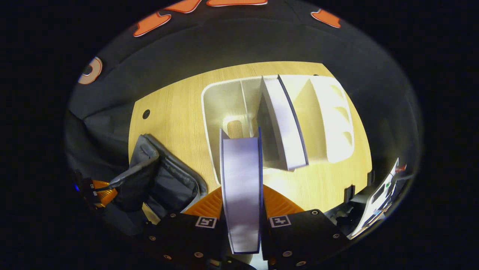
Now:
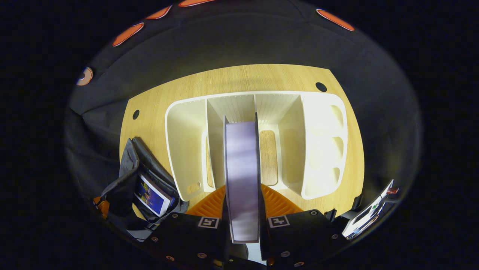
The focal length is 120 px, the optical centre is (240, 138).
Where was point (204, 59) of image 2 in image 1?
[216, 59]
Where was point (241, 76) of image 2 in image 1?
[249, 72]
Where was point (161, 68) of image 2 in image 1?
[174, 67]
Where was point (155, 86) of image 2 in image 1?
[166, 86]
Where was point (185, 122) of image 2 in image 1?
[212, 106]
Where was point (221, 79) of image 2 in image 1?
[231, 76]
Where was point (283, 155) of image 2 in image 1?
hidden
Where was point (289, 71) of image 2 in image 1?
[289, 66]
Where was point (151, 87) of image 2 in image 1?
[162, 86]
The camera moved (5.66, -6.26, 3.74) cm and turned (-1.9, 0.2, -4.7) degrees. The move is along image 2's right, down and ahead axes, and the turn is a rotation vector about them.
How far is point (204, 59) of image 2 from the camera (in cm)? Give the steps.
In image 1: (216, 59)
Lens distortion: too large to triangulate
Depth by eye ≈ 31.7 cm
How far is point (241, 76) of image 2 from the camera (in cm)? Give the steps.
In image 1: (249, 72)
Lens distortion: too large to triangulate
Depth by eye ≈ 37.8 cm
